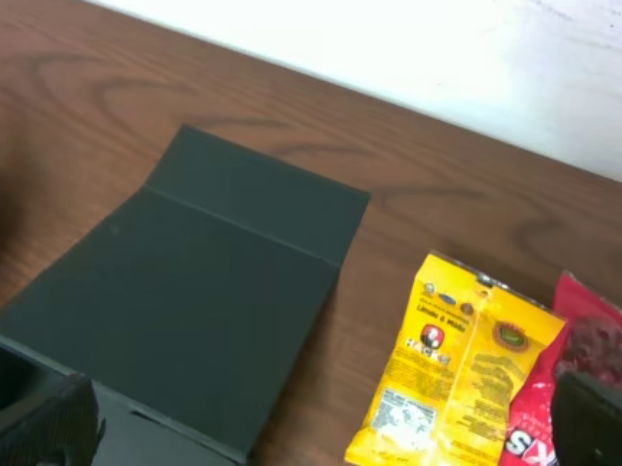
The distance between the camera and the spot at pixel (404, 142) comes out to 46.2 centimetres.
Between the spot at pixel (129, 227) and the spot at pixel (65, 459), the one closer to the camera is the spot at pixel (65, 459).
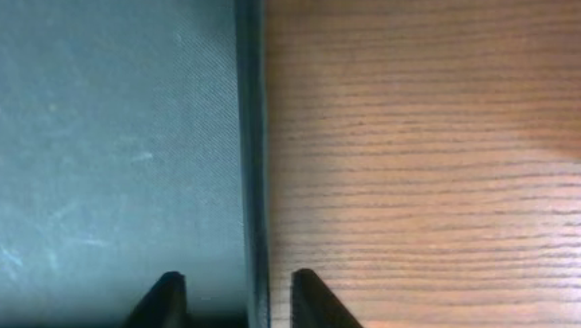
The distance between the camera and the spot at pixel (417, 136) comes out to 16.8 centimetres.
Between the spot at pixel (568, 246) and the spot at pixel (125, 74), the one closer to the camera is the spot at pixel (125, 74).
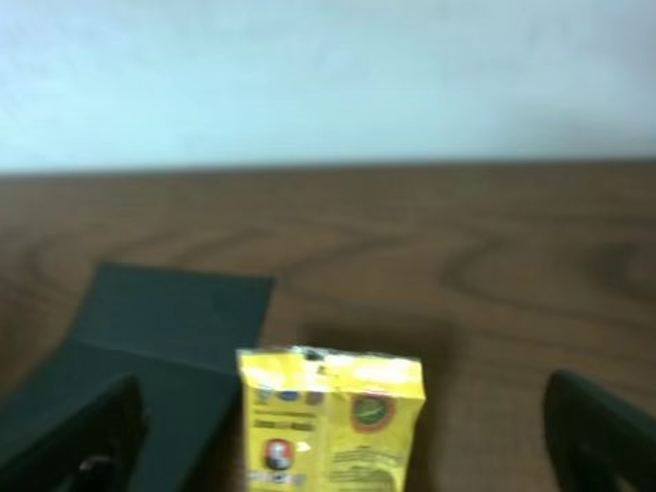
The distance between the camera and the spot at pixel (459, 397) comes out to 27.1 centimetres.
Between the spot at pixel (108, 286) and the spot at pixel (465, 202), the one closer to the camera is the spot at pixel (465, 202).
